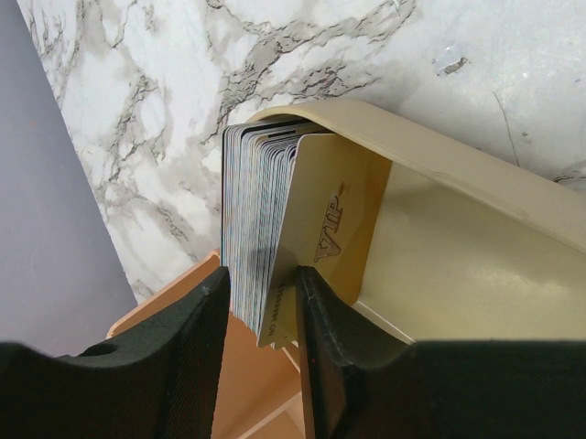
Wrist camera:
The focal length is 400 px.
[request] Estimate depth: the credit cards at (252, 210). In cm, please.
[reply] Depth: 13.9 cm.
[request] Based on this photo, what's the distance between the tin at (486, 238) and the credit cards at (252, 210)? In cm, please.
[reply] About 8.7 cm.
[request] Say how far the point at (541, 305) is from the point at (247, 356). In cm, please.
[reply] About 14.4 cm.
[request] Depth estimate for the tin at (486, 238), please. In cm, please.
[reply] Around 14.9 cm.
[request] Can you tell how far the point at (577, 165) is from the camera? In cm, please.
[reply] Its depth is about 12.7 cm.
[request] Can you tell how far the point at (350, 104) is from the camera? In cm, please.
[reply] Approximately 15.0 cm.
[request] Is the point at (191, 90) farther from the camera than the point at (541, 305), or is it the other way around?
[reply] Probably the point at (191, 90).
